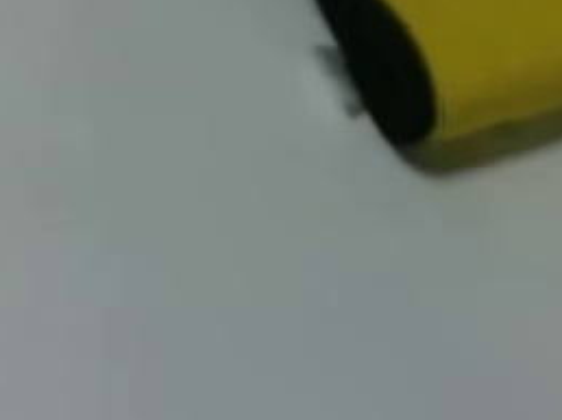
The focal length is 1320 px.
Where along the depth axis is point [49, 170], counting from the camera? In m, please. 0.364 metres
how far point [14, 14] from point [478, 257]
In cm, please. 15.5 centimetres
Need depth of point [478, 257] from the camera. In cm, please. 34.9 centimetres
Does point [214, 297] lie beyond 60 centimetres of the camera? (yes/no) No
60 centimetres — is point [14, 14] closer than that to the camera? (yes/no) Yes
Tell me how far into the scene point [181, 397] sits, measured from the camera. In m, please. 0.329 metres
